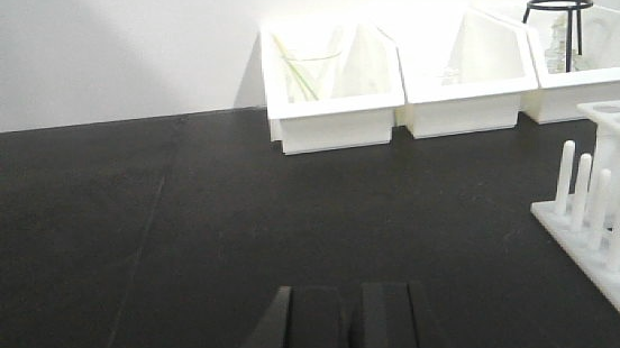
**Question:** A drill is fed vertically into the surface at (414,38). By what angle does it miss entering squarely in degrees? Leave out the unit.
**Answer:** 87

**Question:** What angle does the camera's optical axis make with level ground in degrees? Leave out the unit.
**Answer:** 25

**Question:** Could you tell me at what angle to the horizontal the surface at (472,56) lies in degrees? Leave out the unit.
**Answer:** 82

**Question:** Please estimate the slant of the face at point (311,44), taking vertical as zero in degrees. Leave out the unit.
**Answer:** 6

